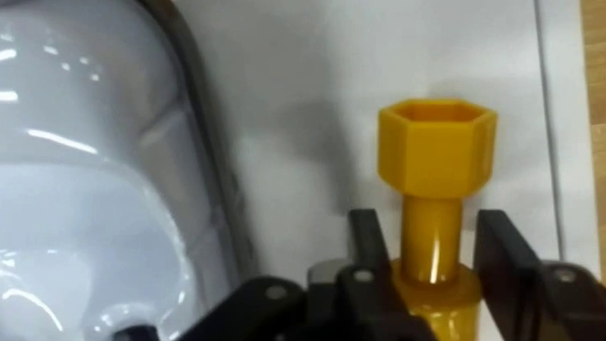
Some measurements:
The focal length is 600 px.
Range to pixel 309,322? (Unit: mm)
about 118mm

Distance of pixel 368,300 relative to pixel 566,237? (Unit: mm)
about 91mm

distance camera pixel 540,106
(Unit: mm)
about 163mm

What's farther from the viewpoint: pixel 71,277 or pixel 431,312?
pixel 71,277

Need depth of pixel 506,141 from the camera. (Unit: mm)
about 169mm

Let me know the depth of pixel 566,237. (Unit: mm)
about 178mm

